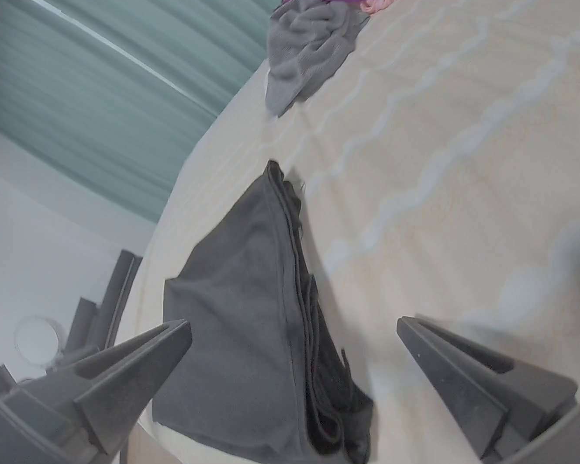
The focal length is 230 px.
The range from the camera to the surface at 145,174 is 1913 mm.
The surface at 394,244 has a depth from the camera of 121 mm.
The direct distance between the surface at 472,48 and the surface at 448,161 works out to 115 mm.
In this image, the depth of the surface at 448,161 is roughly 109 mm.
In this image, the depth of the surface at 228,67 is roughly 1254 mm.
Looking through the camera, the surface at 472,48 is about 112 mm away.
